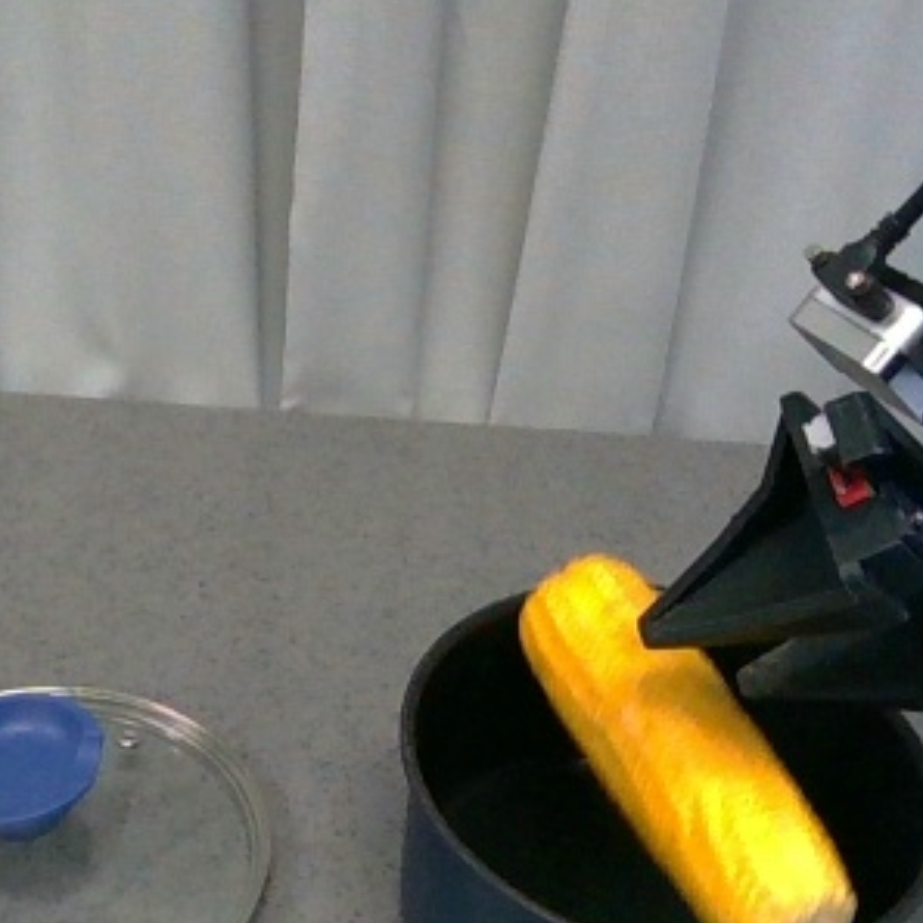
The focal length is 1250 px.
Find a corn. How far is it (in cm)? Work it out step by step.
Location: (660, 725)
Endpoints: (618, 809), (749, 719)
Size in the image = sqrt((749 - 618)^2 + (809 - 719)^2) = 159 px
Real size: about 4.6 cm
Depth = focal length * real size / size in the image = 1250 * 4.6 / 159 = 36.2 cm
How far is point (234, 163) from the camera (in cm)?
65.2
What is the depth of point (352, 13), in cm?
58.8
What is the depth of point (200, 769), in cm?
48.3
